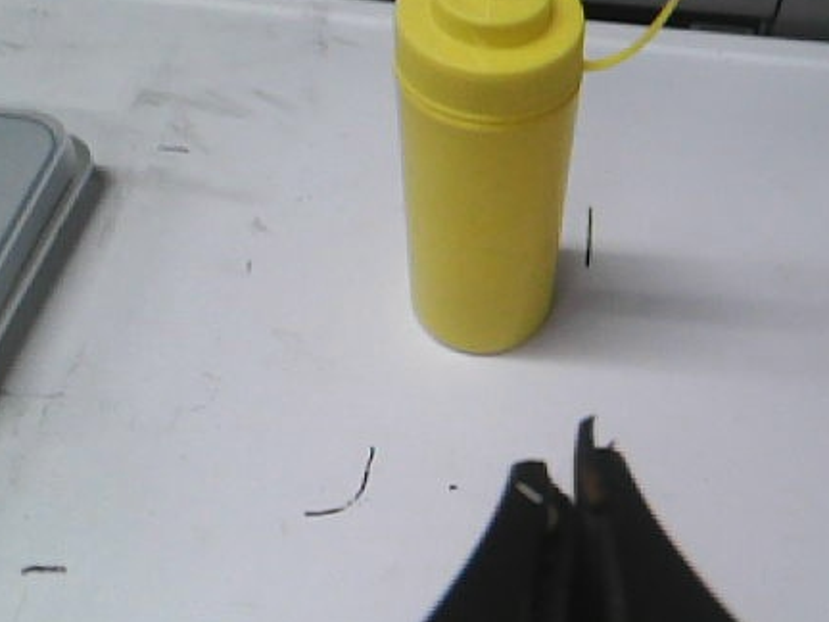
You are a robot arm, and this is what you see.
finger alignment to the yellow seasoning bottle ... 2.2 centimeters left / 3.0 centimeters up
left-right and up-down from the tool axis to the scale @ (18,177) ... 23.0 centimeters left / 3.3 centimeters down
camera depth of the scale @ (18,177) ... 40.1 centimeters
